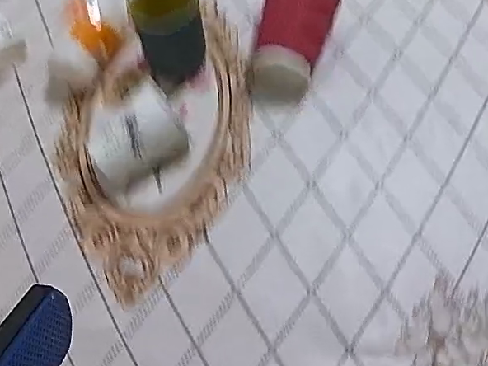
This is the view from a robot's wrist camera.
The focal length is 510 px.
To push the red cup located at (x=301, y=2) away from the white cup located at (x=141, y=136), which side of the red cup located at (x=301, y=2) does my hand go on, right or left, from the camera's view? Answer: Left
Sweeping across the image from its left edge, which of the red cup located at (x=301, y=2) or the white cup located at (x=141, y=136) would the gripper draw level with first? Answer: The white cup
